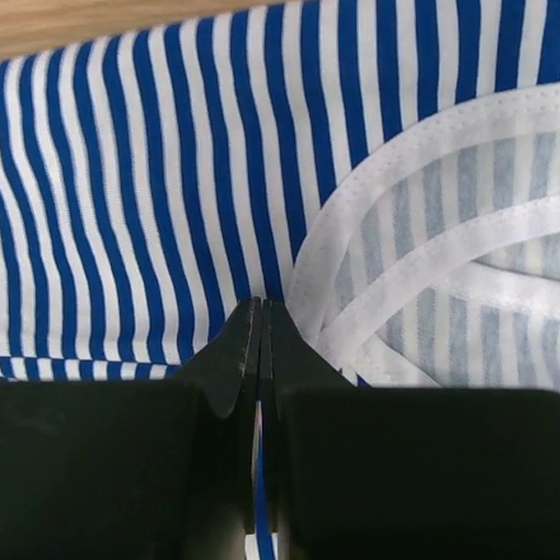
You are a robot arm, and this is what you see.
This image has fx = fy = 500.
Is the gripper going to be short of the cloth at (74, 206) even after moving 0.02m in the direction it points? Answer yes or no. Yes
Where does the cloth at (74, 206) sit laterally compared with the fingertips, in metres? 0.060m left
